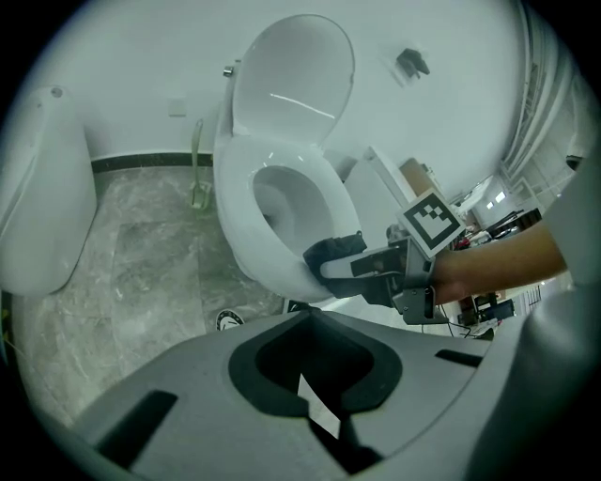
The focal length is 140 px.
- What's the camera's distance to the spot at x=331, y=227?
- approx. 38.2 cm
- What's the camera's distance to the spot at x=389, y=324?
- approx. 84.6 cm
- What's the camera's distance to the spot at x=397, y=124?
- approx. 76.3 cm
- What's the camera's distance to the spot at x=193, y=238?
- approx. 52.6 cm
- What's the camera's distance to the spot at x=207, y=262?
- approx. 51.5 cm
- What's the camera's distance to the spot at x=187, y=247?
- approx. 49.6 cm
